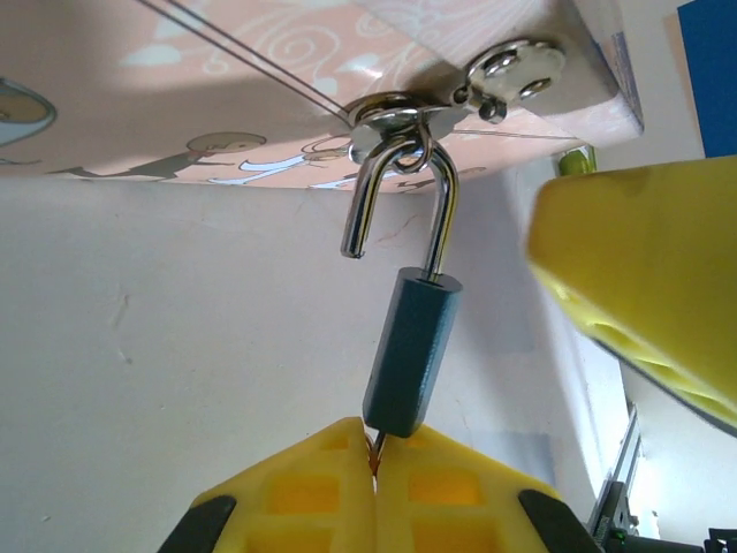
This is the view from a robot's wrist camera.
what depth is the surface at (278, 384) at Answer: around 12.0 cm
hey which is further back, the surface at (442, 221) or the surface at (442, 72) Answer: the surface at (442, 221)
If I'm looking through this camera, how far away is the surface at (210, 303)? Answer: around 10.7 cm
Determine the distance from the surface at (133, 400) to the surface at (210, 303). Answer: around 2.7 cm
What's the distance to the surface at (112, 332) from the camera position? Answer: around 8.8 cm
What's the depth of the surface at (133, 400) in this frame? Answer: around 9.0 cm
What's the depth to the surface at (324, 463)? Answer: around 7.2 cm
